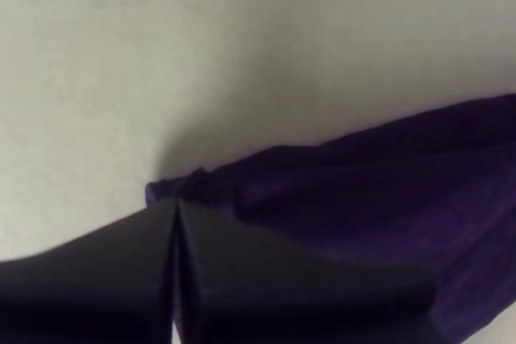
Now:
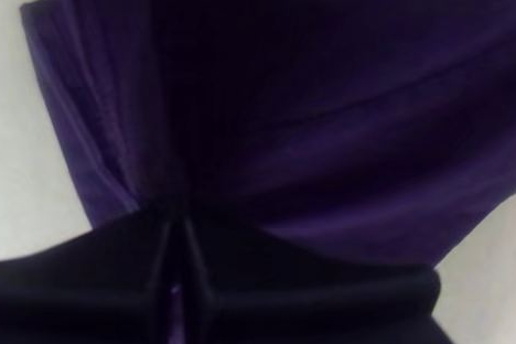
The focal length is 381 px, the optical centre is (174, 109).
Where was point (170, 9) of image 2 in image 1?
[311, 190]
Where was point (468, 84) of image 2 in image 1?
[480, 225]
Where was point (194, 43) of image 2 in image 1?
[323, 215]
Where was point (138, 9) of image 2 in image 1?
[294, 191]
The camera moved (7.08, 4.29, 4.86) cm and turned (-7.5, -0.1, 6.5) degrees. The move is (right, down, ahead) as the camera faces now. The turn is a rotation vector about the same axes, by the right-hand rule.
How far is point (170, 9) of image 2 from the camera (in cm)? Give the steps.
Same point in image 1: (311, 190)
Lens distortion: too large to triangulate
Depth by eye ≈ 12.7 cm
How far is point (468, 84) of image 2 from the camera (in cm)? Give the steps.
Same point in image 1: (480, 225)
Lens distortion: too large to triangulate
Depth by eye ≈ 14.7 cm
